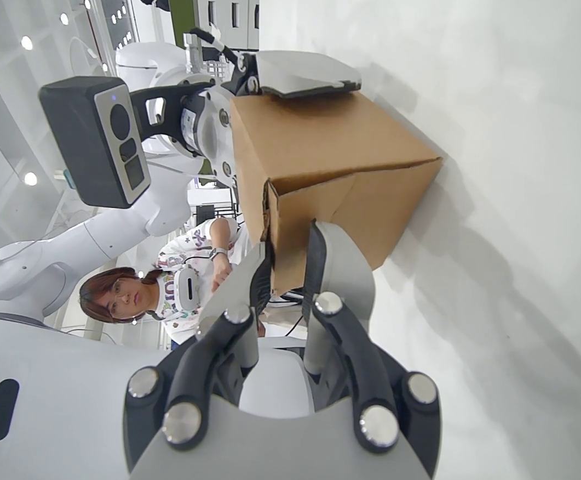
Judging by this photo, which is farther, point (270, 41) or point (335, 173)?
point (270, 41)

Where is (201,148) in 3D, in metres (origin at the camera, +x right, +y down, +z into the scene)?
(-0.072, -0.074, 0.208)

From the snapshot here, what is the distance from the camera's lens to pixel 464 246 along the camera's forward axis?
0.112 m

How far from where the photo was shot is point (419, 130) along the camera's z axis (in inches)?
5.12

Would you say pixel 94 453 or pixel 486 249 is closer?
pixel 486 249

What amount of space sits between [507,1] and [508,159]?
0.175 feet

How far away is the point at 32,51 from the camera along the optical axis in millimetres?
4213

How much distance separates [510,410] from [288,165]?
133mm

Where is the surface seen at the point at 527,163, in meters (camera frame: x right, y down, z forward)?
(0.080, -0.026, 0.082)

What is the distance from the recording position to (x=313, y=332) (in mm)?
87

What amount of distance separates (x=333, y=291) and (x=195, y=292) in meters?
0.941

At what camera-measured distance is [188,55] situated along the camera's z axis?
20.7 centimetres

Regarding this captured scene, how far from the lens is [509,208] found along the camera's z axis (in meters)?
0.090

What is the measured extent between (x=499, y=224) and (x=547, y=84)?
0.156ft

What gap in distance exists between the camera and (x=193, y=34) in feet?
0.648

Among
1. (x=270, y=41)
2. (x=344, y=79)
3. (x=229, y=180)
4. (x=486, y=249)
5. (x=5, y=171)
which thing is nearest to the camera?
(x=486, y=249)

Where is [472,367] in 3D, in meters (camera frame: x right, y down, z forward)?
(0.084, 0.059, 0.115)

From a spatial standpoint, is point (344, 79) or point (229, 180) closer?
point (344, 79)

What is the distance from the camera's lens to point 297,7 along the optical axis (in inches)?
10.48

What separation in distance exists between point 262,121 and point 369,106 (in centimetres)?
6.2

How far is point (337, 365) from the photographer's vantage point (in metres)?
0.077

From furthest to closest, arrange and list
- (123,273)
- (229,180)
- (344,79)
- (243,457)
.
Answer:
(123,273)
(229,180)
(344,79)
(243,457)

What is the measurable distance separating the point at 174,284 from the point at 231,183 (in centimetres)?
84.9
